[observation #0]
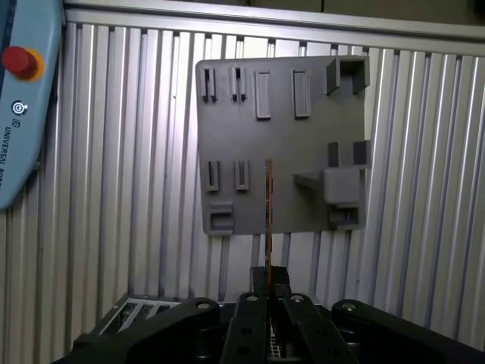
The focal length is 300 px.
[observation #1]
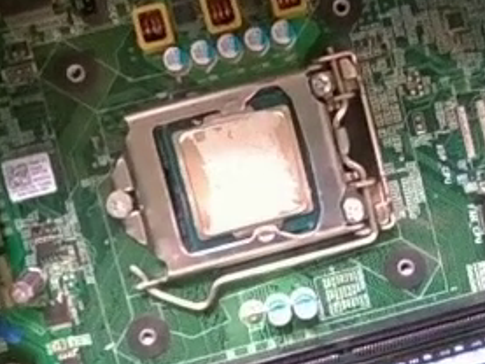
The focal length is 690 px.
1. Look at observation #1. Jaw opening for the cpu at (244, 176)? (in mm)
33 millimetres
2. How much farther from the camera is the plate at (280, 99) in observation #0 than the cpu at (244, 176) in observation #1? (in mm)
177 millimetres
